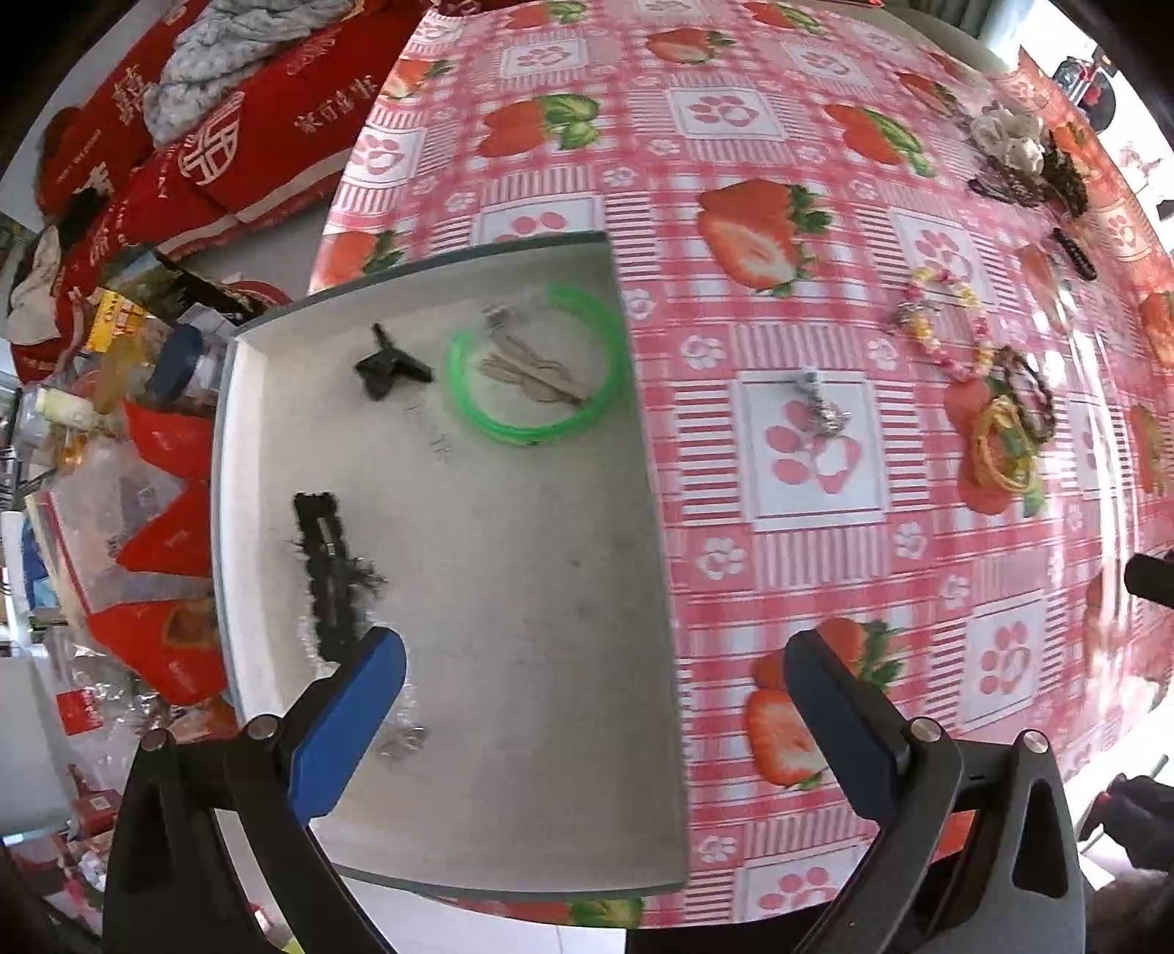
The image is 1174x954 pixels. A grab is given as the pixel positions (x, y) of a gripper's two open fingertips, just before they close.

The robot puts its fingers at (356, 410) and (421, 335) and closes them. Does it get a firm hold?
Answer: Yes

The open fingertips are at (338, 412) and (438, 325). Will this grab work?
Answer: Yes

